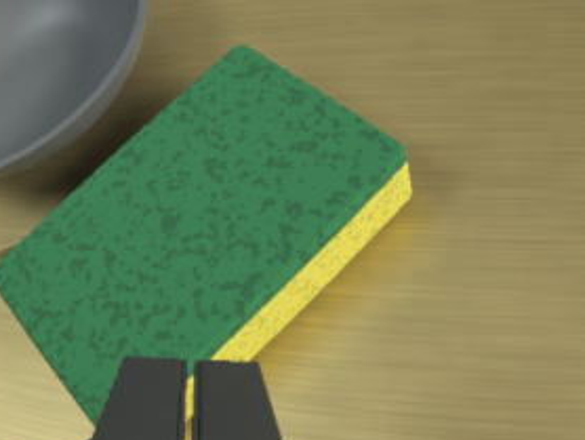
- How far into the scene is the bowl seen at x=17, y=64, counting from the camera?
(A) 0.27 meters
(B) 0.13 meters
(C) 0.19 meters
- (A) 0.27 meters
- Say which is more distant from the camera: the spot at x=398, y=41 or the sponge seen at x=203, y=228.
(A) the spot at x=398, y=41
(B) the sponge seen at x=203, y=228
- (A) the spot at x=398, y=41
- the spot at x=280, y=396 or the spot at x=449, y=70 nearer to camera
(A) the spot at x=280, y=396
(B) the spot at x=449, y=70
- (A) the spot at x=280, y=396
